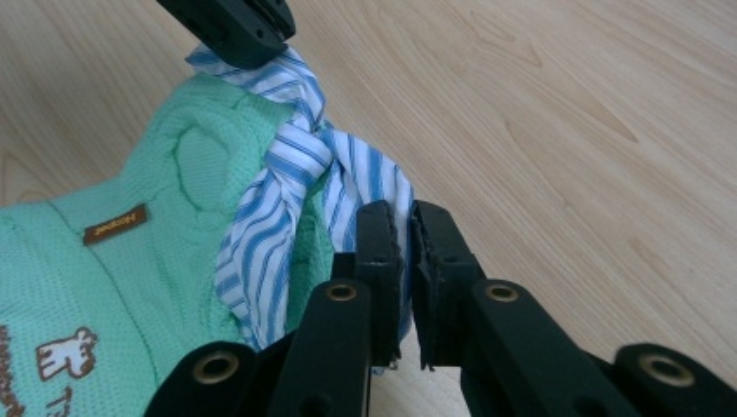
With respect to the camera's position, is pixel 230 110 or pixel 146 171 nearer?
pixel 230 110

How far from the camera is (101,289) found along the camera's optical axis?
175mm

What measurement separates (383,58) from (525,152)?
4.09 inches

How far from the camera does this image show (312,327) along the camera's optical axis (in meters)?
0.060

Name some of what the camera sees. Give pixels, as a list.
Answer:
- striped tie [287,183]

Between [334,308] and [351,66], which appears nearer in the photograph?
[334,308]

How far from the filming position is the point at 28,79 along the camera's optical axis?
22.7cm

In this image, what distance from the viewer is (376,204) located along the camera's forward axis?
92mm

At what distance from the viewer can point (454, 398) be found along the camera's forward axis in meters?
0.161

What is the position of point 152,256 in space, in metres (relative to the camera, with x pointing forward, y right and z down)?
(0.180, -0.103, 0.023)

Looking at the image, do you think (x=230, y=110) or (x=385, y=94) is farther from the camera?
(x=385, y=94)

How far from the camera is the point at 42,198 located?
0.639ft

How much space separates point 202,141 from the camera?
0.164m

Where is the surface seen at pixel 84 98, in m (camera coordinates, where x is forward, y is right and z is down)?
(0.221, -0.167, -0.065)

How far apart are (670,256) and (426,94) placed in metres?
0.153

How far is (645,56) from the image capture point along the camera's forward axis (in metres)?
0.241

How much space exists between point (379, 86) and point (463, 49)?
0.062 m

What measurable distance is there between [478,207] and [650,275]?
0.290 ft
